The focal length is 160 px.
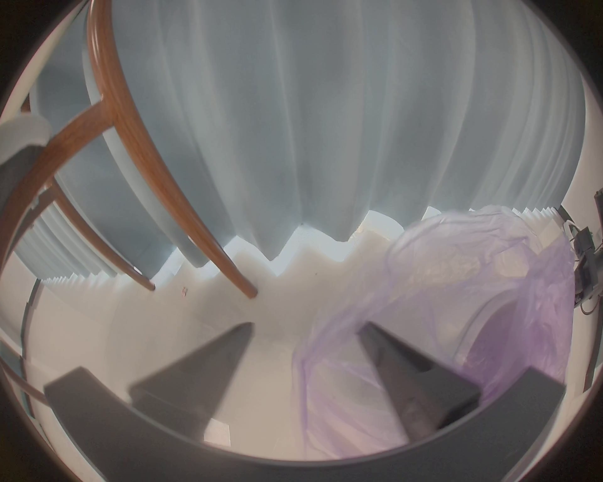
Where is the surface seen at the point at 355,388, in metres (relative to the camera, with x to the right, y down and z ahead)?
(0.098, 0.259, 0.218)

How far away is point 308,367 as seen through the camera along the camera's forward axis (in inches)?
9.84

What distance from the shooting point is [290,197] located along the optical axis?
35.0cm

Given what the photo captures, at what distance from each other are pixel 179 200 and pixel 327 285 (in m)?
0.32

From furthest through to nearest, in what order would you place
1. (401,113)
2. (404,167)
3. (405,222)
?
(405,222) > (404,167) > (401,113)

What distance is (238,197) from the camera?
0.27 metres

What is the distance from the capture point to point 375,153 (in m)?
0.29

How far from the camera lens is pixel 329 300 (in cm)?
33.3

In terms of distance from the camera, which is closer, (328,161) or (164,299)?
(328,161)

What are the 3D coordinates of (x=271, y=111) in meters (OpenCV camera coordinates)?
(-0.045, -0.201, 0.209)

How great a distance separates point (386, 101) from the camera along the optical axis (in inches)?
8.79

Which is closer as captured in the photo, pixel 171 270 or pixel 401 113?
pixel 401 113

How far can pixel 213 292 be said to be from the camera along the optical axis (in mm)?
372

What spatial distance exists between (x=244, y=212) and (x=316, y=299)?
0.756 feet

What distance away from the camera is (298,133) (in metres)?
0.26

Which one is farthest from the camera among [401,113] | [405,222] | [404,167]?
[405,222]

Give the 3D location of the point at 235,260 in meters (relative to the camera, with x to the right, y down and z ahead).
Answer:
(-0.182, 0.051, 0.431)

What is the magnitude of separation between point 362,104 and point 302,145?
13.3 cm

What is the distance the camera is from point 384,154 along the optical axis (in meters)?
0.31

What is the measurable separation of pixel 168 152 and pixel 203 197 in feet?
0.39

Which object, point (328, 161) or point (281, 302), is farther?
point (281, 302)

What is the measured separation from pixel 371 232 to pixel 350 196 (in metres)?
0.20

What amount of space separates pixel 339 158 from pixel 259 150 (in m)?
0.13
